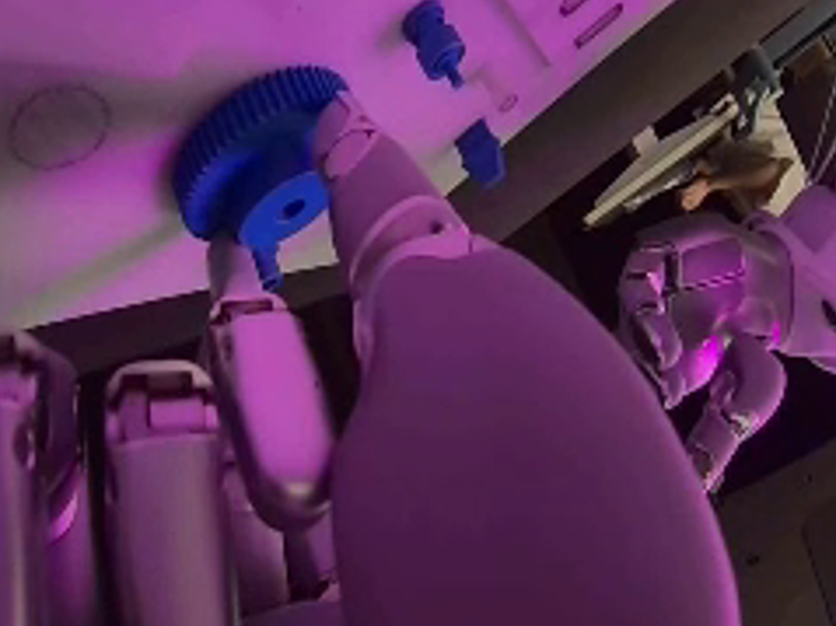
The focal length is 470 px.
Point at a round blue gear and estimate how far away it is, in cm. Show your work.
Position in the image: (250, 173)
Edges: (212, 237), (323, 67)
Size in pixels = √((323 − 212)² + (237 − 67)²) = 203 px
Actual size ≈ 5.5 cm
Distance = focal length × actual size / size in pixels = 470 × 5.5 / 203 = 12.7 cm
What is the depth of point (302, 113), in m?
0.124
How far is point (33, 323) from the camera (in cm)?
14.8
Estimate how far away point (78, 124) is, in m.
0.093
